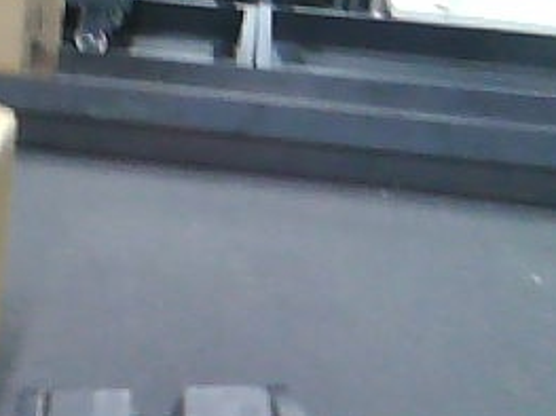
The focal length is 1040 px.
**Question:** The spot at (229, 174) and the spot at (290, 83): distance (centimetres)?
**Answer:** Measured point to point, the spot at (229, 174) and the spot at (290, 83) are 29.7 cm apart.

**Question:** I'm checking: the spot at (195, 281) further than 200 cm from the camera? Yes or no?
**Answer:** No

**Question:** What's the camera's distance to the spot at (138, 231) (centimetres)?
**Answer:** Along the camera's viewing axis, the spot at (138, 231) is 89.8 cm out.

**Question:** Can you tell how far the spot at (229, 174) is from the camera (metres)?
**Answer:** The spot at (229, 174) sits 1.052 m from the camera.

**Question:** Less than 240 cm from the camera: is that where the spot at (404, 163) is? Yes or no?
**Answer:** Yes

